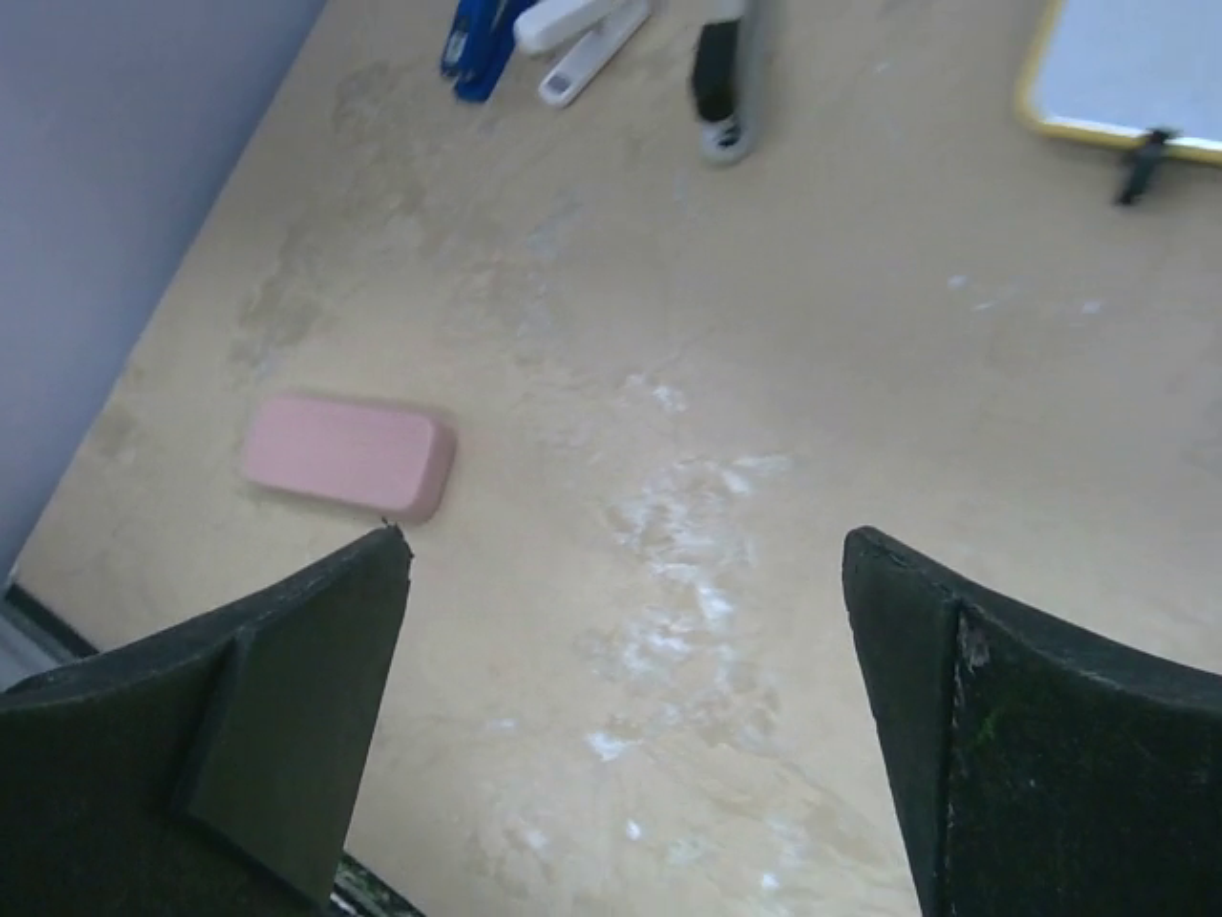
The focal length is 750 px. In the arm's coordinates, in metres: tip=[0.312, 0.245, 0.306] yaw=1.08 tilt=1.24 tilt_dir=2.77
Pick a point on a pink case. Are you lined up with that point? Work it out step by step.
Pink case: pixel (371, 457)
Spot straight below the gripper: (798, 658)
Gap right in the picture ≈ -0.279 m
Gap up in the picture ≈ 0.144 m
Picture right, in the arm's axes = (cos(yaw), sin(yaw)) = (cos(1.08), sin(1.08)) = (0.471, 0.882)
Picture up, in the arm's axes = (-sin(yaw), cos(yaw)) = (-0.882, 0.471)
Move = gap right · picture right + gap up · picture up = -0.279 · (0.471, 0.882) + 0.144 · (-0.882, 0.471) = (-0.258, -0.178) m
Target = tip + move = (0.312, 0.245) + (-0.258, -0.178) = (0.054, 0.067) m
Length of the move = √((-0.258)² + (-0.178)²) = 0.313 m
Lined up (within 0.02 m)? 0.313 ≥ 0.02, so no
